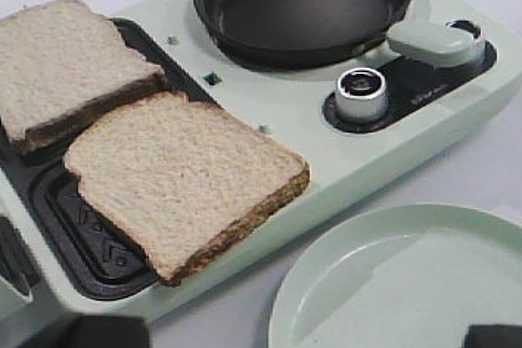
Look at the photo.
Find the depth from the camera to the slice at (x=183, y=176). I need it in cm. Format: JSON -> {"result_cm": 42.9}
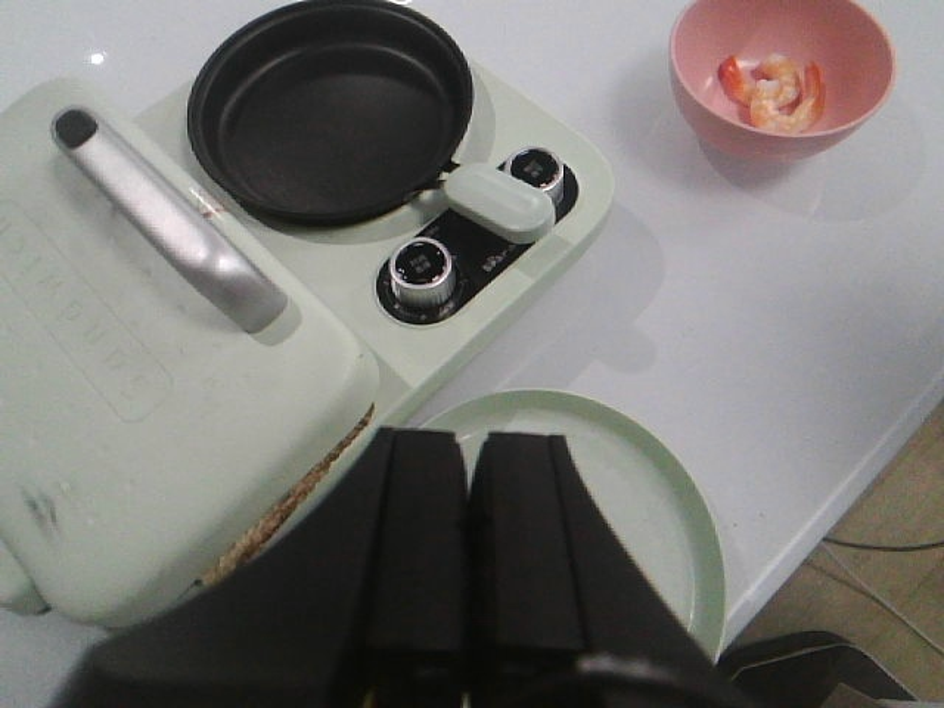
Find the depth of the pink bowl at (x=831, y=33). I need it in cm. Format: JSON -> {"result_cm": 47.6}
